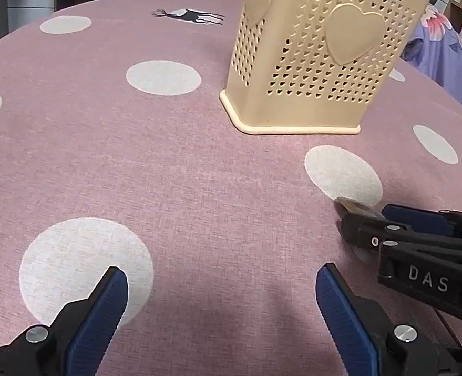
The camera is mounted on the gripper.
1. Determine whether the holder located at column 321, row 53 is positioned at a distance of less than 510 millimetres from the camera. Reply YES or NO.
YES.
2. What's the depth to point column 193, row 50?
About 337 millimetres.
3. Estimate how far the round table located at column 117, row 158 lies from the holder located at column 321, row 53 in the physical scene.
About 160 millimetres.
